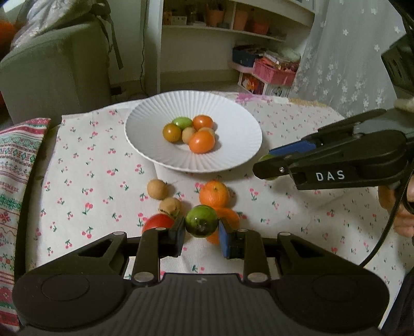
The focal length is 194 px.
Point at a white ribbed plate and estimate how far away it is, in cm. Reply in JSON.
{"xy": [160, 108], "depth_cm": 32.9}
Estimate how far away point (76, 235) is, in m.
0.19
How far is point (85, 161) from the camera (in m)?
0.27
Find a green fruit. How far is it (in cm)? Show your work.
Position in the image: (202, 224)
Edge pixels: (201, 204), (201, 237)
Size in pixels = 237 - 204 = 33 px
Physical size ≈ 2.6 cm
Depth = focal length * physical size / size in pixels = 194 * 2.6 / 33 = 15.3 cm
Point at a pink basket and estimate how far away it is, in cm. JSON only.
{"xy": [274, 70], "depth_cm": 100.4}
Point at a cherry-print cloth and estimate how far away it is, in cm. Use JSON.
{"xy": [90, 180], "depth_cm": 24.8}
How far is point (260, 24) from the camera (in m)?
0.94
